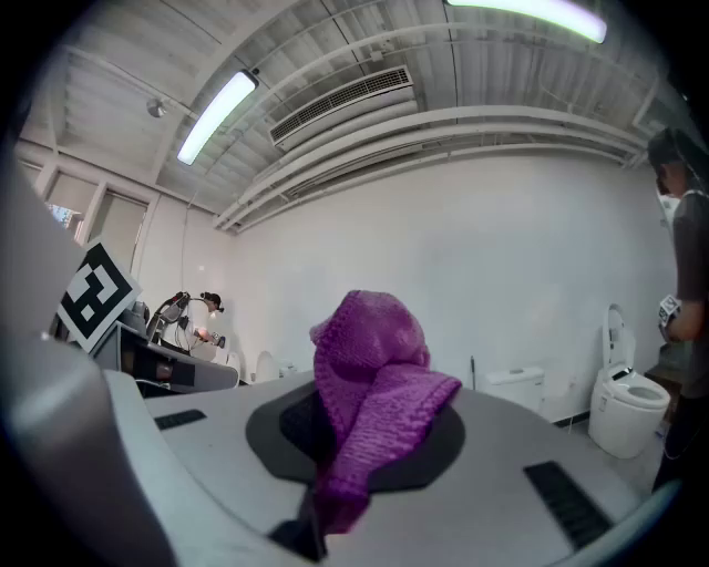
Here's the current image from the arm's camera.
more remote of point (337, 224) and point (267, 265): Point (267, 265)
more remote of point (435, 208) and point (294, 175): Point (294, 175)
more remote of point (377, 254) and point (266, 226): Point (266, 226)
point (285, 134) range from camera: 1.26 metres
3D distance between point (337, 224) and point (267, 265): 1.18 metres
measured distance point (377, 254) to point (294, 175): 1.36 metres
